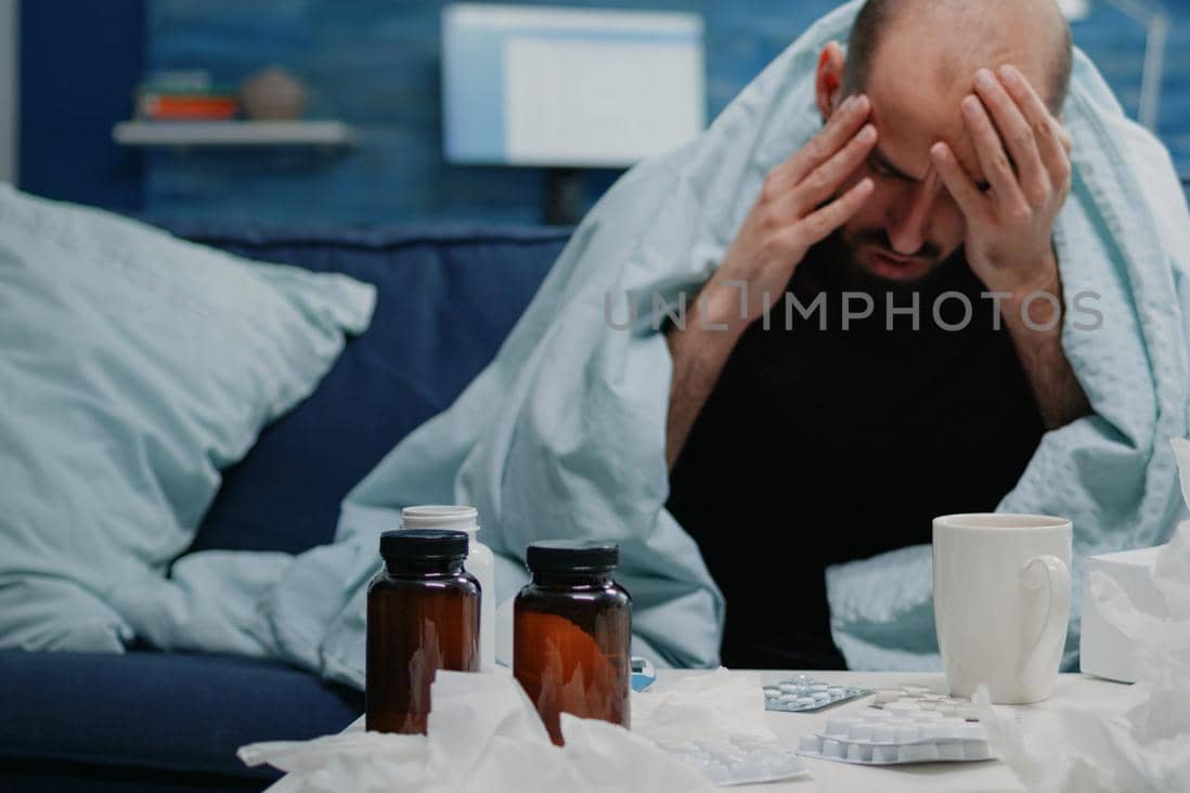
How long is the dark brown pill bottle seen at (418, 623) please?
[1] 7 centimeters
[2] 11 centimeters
2
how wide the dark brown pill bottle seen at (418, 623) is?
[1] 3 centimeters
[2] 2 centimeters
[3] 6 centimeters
3
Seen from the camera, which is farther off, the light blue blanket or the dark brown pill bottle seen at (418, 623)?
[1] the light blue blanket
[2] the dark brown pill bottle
1
